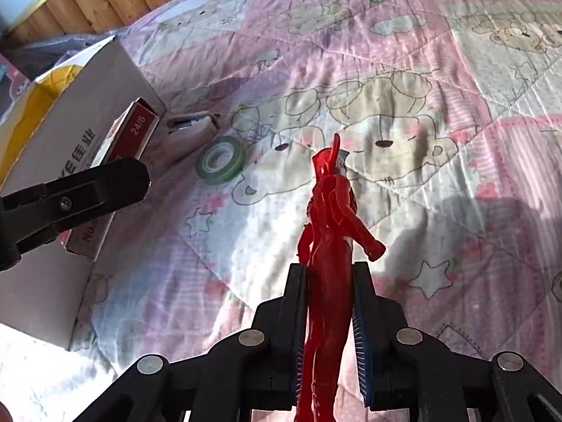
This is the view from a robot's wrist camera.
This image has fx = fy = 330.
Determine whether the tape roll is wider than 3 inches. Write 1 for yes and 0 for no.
0

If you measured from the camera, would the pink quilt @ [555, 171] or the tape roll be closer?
the pink quilt

